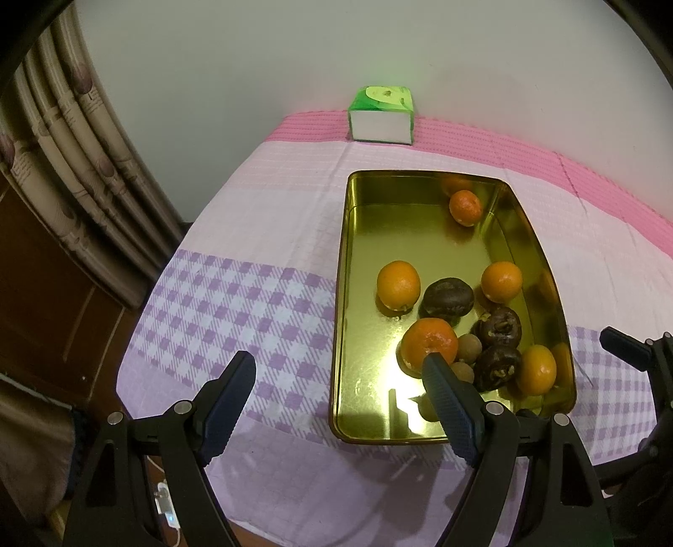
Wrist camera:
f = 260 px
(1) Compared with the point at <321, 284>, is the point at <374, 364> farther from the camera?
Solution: No
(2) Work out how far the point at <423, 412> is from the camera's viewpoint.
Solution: 167 mm
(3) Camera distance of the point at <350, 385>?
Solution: 185 mm
